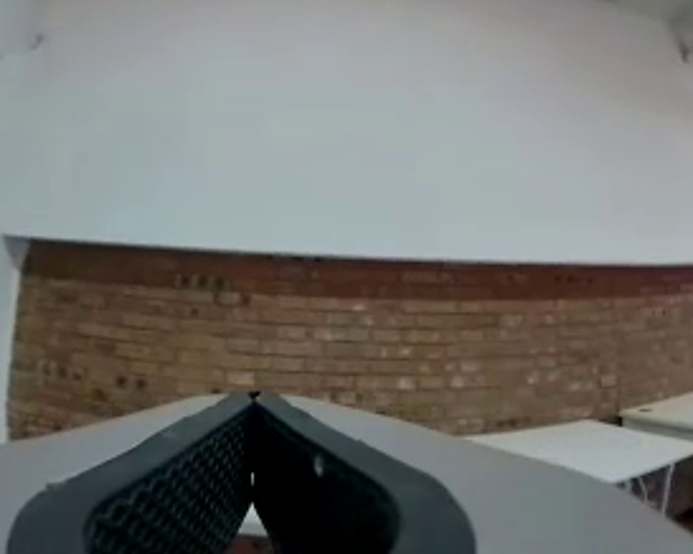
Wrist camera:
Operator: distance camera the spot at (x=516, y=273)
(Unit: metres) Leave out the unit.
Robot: 1.66
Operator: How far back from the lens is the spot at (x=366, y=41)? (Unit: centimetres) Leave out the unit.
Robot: 150
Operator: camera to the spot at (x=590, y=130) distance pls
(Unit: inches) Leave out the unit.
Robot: 67
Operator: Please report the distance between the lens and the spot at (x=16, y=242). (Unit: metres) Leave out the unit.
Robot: 1.19
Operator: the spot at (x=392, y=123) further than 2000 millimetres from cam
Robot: no
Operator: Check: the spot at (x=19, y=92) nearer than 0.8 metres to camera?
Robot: no
